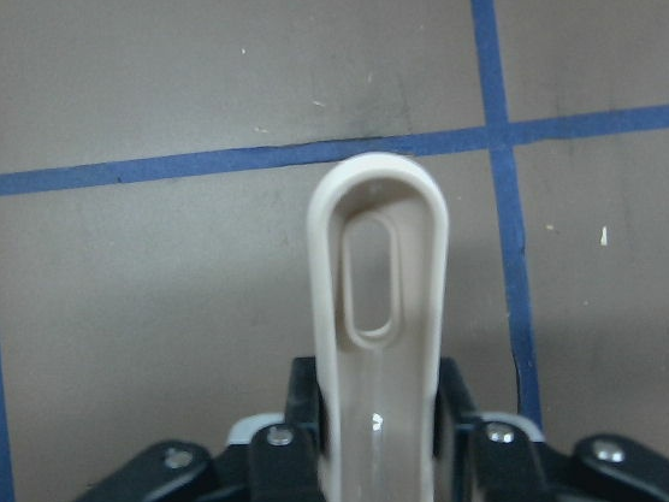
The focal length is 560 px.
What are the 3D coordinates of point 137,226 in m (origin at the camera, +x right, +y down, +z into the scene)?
(-0.088, -0.011, 0.253)

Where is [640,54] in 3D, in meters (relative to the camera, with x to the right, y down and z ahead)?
(0.131, -0.084, 0.239)

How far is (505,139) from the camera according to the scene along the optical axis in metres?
0.243

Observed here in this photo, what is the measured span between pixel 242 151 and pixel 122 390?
12.0cm

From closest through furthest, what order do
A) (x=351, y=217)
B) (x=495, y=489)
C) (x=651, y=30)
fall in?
1. (x=495, y=489)
2. (x=351, y=217)
3. (x=651, y=30)

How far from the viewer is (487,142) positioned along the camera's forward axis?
0.798 ft

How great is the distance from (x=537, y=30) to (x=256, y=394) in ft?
0.657

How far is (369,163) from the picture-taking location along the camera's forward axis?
0.423 ft

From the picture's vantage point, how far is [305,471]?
0.310 feet

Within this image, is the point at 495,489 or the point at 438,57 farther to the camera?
the point at 438,57

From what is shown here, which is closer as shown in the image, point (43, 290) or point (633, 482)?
point (633, 482)

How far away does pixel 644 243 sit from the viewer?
0.239 meters

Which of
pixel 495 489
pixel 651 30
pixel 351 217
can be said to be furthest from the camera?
pixel 651 30

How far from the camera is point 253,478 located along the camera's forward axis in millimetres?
93

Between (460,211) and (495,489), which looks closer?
(495,489)

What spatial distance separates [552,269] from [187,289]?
160mm

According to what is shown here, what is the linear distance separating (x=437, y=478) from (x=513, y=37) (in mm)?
191

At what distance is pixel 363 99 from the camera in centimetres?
24.6

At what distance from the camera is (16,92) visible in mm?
256

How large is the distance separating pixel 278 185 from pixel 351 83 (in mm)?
55

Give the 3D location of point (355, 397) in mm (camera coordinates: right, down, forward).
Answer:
(6, 42, 162)

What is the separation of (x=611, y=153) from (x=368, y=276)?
4.59 inches

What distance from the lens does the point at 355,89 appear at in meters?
0.247
